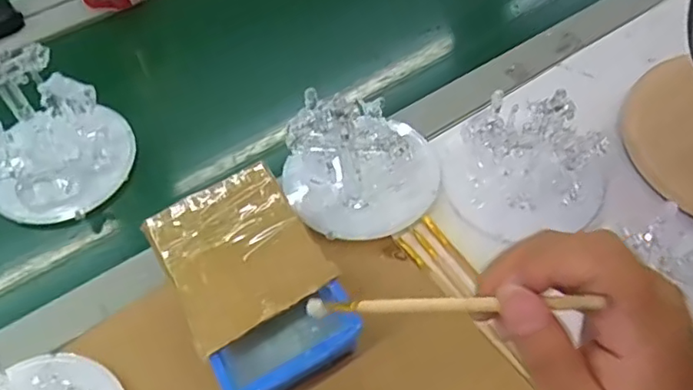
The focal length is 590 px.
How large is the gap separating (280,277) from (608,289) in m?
0.238

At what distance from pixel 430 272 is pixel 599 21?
335mm

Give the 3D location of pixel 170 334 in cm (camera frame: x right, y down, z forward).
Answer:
(-12.9, 10.3, 43.1)

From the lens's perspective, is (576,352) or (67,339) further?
(67,339)

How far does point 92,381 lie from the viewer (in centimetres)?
40.4

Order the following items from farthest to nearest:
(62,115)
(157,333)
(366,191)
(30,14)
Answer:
(30,14) → (62,115) → (366,191) → (157,333)

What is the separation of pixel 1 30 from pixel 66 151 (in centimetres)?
19.6

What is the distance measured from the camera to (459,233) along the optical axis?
47.5 centimetres

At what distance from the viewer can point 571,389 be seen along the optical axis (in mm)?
210

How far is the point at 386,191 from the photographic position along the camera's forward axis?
1.553ft

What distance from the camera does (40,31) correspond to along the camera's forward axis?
0.641 meters

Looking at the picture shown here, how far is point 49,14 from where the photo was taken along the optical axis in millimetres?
661

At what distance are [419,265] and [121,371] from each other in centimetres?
23.2

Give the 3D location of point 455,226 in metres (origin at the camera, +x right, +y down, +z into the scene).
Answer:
(0.089, 0.025, 0.477)

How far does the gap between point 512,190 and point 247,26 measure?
0.581 metres

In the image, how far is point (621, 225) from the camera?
1.539ft

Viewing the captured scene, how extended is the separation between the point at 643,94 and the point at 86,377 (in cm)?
50.7

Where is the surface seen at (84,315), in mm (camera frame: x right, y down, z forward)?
(-199, 92, 446)

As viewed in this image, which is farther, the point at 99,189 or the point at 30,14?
the point at 30,14

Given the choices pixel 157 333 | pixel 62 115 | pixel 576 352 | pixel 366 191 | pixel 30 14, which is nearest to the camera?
pixel 576 352

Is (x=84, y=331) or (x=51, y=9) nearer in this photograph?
(x=84, y=331)

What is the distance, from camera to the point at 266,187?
0.434 meters

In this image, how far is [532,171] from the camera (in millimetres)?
439
